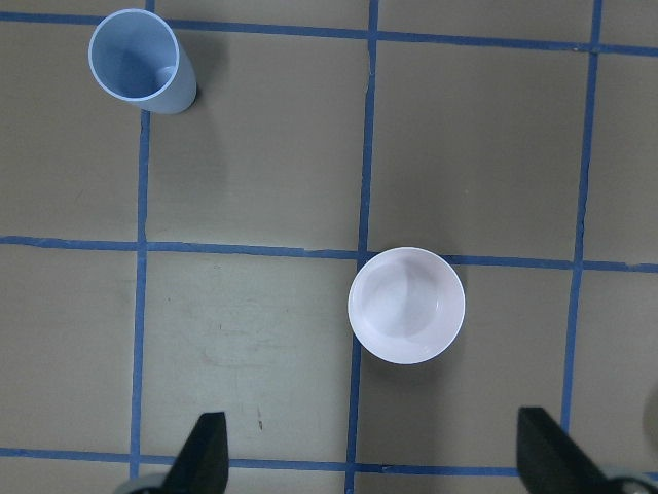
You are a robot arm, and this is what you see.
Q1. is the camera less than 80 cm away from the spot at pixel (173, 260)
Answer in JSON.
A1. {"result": true}

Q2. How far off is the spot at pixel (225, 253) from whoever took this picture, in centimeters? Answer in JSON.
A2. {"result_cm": 52}

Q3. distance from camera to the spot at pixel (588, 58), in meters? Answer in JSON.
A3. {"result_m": 0.52}

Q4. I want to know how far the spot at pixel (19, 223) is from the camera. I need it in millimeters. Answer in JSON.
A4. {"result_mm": 515}

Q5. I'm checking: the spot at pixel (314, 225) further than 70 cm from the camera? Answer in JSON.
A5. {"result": false}

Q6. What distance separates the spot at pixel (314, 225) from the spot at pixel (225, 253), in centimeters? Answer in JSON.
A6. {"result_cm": 10}

